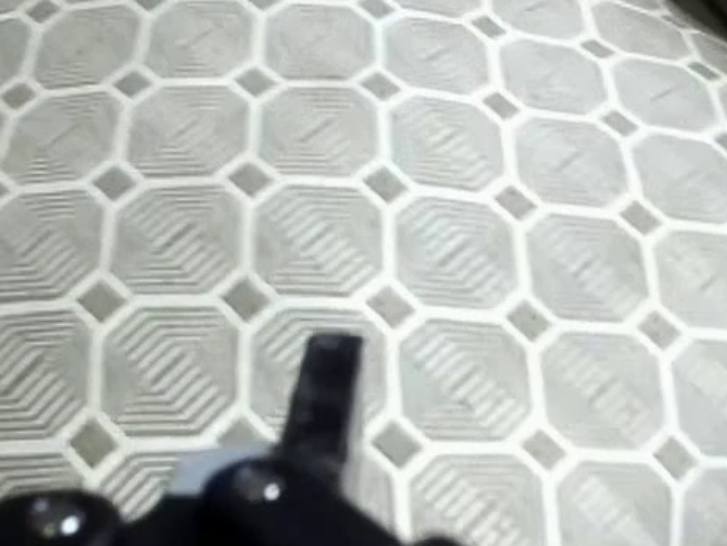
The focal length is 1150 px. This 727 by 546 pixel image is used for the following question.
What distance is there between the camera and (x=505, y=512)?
13.59 inches

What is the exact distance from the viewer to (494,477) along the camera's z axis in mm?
348

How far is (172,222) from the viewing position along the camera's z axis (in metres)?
0.376

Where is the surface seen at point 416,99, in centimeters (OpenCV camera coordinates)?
(1.9, -6.2, 40.8)

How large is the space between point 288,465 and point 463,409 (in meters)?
0.236

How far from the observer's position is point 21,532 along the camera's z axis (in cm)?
10.7

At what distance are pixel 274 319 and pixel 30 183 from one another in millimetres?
97

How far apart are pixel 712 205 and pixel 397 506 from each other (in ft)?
0.545

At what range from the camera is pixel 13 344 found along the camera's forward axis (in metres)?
0.368

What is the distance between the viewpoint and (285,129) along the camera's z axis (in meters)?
0.397

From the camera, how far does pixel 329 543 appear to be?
0.105 m

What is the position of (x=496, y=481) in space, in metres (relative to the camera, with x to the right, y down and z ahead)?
(0.041, 0.064, 0.348)

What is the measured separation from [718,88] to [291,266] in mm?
192

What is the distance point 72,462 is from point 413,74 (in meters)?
0.178

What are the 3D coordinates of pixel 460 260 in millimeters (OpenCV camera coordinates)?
(32, -4, 376)

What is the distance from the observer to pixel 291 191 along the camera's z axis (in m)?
0.381

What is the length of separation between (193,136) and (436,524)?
15.3 centimetres

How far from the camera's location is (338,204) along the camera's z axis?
14.89 inches
